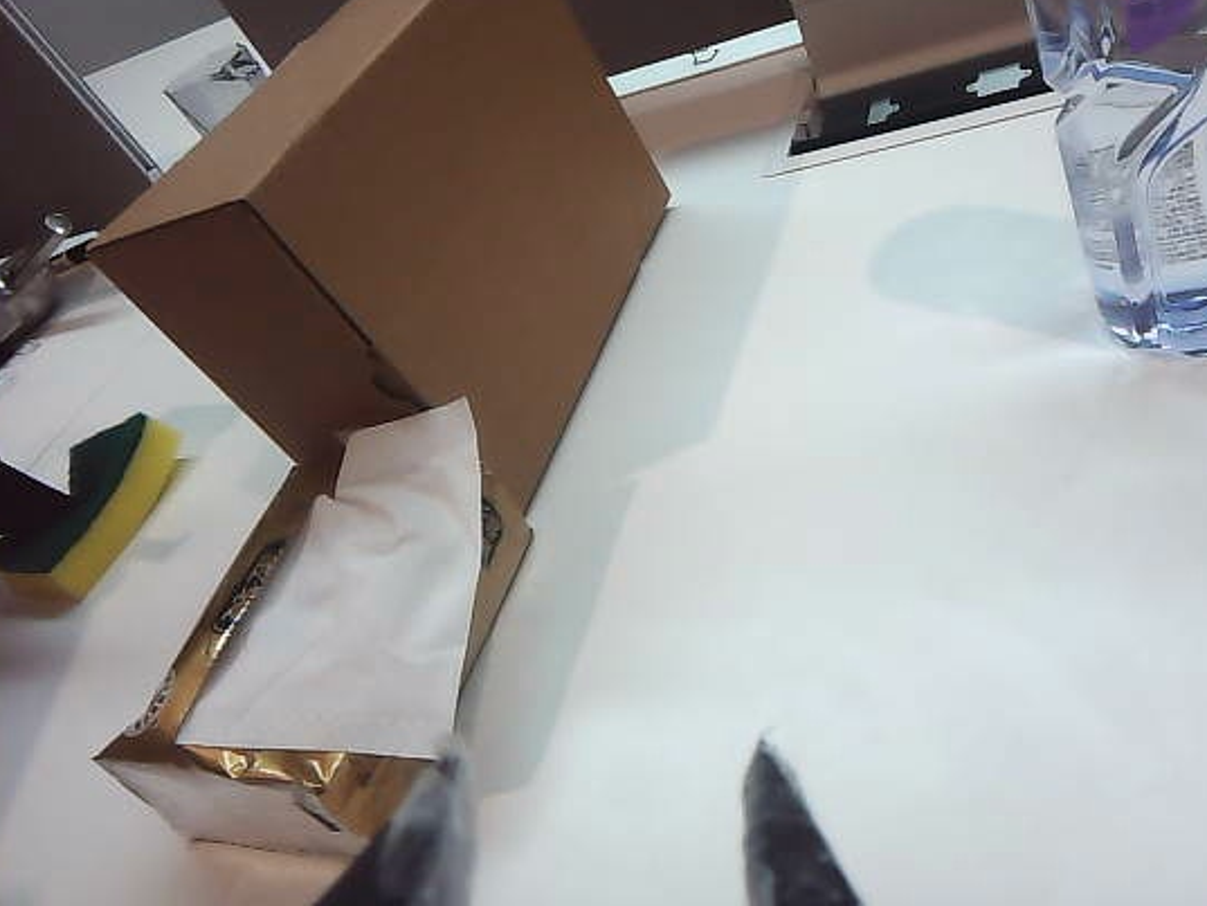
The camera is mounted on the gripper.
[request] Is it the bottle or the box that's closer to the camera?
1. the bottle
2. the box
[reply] 1.
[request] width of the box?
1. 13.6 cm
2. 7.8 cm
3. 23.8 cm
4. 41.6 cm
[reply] 3.
